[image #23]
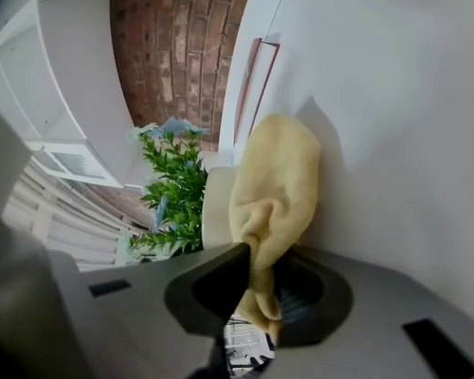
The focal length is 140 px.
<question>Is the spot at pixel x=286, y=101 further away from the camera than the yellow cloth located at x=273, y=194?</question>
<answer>yes</answer>
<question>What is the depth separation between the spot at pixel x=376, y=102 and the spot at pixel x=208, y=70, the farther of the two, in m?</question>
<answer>0.378 meters</answer>
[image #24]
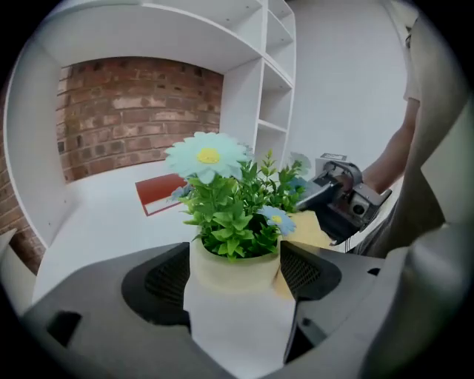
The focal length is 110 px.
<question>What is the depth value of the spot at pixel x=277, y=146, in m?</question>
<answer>0.607 meters</answer>
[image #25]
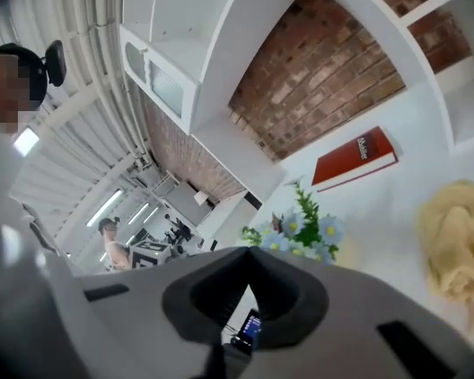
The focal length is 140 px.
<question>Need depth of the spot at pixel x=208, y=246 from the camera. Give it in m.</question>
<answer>1.931 meters</answer>
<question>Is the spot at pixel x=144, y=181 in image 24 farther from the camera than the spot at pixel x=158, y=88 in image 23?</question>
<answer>no</answer>
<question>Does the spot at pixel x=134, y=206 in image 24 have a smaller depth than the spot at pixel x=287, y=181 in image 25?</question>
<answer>yes</answer>
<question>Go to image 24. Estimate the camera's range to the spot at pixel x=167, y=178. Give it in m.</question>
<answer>0.366 meters</answer>
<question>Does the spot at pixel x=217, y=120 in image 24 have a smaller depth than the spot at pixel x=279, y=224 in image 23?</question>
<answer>no</answer>
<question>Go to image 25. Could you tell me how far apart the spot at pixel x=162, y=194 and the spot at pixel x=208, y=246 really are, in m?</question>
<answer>1.798 meters</answer>
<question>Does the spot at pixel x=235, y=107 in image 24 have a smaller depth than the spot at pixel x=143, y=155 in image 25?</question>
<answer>yes</answer>
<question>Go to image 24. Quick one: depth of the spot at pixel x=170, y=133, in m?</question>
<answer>0.445 meters</answer>
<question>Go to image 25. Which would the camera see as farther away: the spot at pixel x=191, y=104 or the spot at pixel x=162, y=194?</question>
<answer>the spot at pixel x=162, y=194</answer>
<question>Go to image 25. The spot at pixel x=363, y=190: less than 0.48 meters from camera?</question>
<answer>yes</answer>
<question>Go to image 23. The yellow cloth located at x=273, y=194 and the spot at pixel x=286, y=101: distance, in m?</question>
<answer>0.130 meters</answer>
